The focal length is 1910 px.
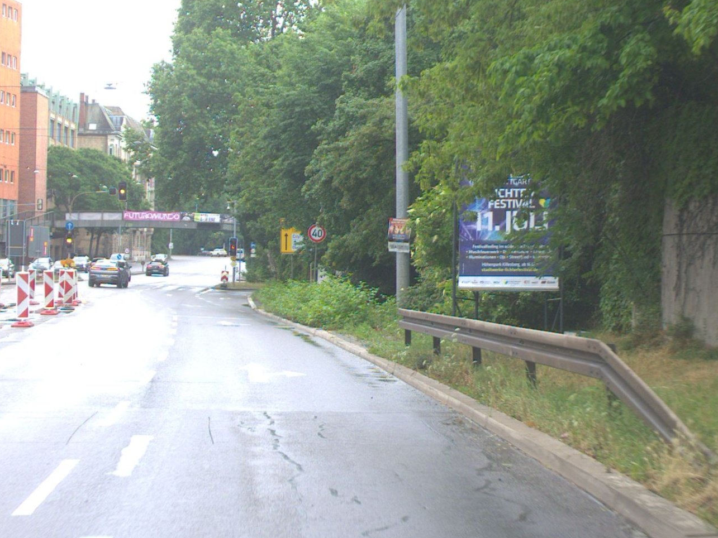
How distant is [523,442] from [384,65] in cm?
4284

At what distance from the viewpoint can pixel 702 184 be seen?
22020 millimetres

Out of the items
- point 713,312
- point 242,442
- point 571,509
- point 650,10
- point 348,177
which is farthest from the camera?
point 348,177

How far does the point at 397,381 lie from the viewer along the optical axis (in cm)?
2463

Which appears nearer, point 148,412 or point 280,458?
point 280,458

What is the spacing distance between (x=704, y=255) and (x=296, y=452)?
27.4 feet

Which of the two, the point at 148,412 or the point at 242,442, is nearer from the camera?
the point at 242,442

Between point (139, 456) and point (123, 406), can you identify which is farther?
point (123, 406)

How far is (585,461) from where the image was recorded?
13.5m

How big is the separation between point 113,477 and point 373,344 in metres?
22.9

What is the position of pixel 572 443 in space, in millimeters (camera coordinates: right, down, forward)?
(1673, 1359, 15035)

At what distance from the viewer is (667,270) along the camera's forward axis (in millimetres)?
26719

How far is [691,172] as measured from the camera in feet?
73.3

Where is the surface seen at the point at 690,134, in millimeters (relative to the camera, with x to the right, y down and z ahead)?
(3864, -1564, 22391)

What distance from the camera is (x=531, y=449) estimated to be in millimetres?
15646

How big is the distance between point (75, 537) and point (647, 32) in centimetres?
1030

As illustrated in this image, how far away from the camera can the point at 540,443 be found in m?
15.4

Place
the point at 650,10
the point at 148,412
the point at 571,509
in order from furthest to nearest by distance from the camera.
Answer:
the point at 650,10 → the point at 148,412 → the point at 571,509

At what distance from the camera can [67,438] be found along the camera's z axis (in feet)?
51.5

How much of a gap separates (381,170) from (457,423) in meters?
33.3

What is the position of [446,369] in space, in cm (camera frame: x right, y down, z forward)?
(113, 129, 2466)

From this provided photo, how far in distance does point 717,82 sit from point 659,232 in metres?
5.17

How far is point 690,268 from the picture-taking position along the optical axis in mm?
22595
